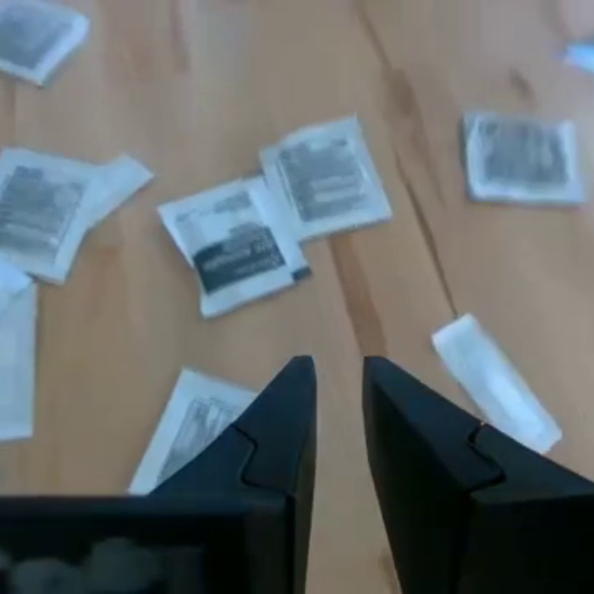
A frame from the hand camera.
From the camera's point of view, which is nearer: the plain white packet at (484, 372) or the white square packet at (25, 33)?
the plain white packet

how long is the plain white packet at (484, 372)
approximately 2.4 in

